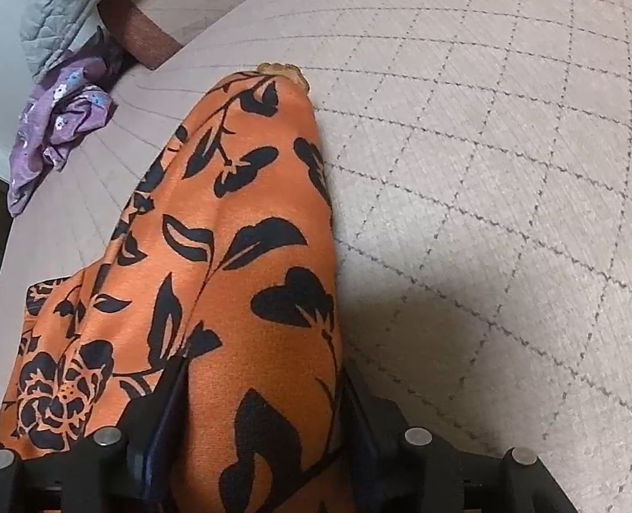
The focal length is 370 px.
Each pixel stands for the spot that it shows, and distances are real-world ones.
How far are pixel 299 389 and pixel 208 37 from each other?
0.477 metres

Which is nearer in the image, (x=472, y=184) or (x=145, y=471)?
(x=145, y=471)

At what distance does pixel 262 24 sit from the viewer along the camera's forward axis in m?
0.328

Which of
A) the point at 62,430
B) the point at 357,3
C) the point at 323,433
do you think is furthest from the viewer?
the point at 357,3

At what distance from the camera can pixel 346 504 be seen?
86mm

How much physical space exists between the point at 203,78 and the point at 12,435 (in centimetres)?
36.7

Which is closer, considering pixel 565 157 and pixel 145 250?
pixel 565 157

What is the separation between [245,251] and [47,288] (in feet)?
0.637

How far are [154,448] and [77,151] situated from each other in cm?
60.9

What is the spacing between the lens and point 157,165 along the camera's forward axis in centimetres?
18.1

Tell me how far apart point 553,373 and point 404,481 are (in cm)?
6.5

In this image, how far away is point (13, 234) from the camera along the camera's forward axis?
650 millimetres

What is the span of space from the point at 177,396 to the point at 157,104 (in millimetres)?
402

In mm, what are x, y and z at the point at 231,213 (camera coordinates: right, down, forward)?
(-31, -16, 134)

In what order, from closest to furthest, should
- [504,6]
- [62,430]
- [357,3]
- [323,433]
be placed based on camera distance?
[323,433], [62,430], [504,6], [357,3]

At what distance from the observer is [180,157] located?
162 mm

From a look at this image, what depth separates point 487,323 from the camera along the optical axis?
0.387ft

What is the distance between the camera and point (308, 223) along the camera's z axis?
130 millimetres

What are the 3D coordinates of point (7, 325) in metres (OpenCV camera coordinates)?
(-0.479, 0.109, 0.425)

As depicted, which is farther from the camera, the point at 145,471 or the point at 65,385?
the point at 65,385

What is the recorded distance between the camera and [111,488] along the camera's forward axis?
0.056 metres

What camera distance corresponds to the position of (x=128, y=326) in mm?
143

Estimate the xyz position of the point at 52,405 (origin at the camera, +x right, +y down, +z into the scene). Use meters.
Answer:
(-0.134, 0.079, 0.145)
